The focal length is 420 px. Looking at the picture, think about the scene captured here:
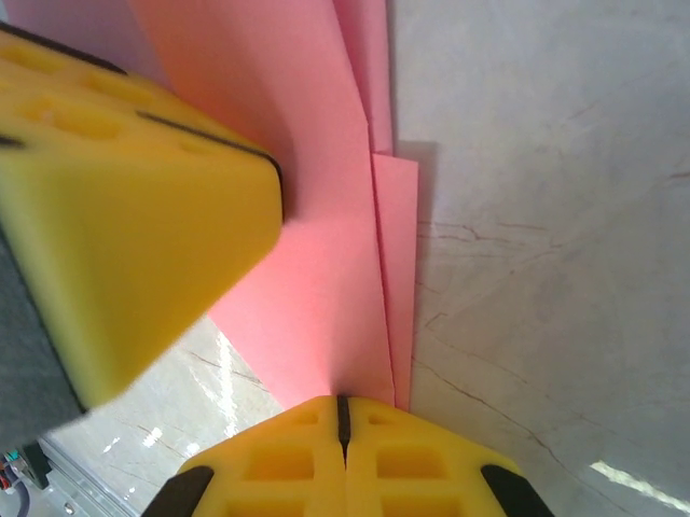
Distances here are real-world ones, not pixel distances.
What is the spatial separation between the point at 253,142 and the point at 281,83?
0.039 feet

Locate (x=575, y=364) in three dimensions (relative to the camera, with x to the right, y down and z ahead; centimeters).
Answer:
(3.4, 1.5, 6.1)

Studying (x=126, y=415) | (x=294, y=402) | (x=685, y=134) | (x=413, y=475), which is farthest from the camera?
(x=126, y=415)

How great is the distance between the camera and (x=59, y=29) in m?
0.087

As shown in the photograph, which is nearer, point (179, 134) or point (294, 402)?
point (179, 134)

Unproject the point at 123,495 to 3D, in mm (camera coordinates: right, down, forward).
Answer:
(-122, 134, 237)

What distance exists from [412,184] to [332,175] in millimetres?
13

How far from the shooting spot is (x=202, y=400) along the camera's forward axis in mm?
130

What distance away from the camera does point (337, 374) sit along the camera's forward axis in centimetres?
8.7

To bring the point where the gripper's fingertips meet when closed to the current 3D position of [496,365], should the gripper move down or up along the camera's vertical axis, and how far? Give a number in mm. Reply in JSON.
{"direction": "up", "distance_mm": 18}

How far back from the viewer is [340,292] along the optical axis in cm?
7.7

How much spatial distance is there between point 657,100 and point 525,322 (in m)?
0.032

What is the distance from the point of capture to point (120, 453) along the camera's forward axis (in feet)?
0.667

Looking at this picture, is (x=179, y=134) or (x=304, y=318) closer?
(x=179, y=134)

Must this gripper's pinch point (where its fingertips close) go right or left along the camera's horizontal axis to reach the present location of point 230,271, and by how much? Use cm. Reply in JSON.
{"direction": "left", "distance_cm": 1.8}

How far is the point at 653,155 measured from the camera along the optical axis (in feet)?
0.149

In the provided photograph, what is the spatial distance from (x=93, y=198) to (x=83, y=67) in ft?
0.126

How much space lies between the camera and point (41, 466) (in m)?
0.309

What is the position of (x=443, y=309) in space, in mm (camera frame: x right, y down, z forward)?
(17, 8, 69)

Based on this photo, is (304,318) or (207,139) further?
(304,318)

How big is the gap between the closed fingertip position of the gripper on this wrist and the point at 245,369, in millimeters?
32

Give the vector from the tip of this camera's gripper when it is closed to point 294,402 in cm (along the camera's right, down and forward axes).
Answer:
(-1.2, -0.1, 0.8)

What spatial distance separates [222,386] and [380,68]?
0.096m

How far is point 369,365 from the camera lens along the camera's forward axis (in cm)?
8.1

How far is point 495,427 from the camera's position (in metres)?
0.073

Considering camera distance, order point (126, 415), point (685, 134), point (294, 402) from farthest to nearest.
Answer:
point (126, 415) → point (294, 402) → point (685, 134)
